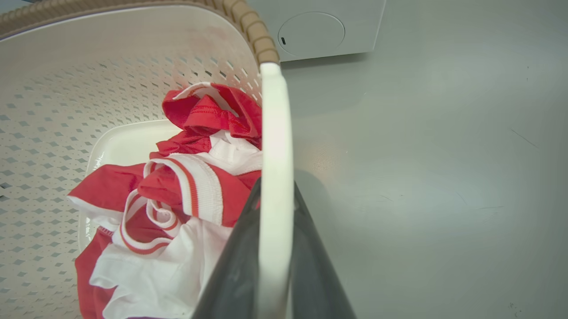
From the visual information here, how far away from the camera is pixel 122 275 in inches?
5.06

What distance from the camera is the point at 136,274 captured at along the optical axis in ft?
0.419

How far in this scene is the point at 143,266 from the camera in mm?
129

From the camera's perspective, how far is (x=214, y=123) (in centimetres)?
17.4

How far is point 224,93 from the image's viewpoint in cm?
17.5
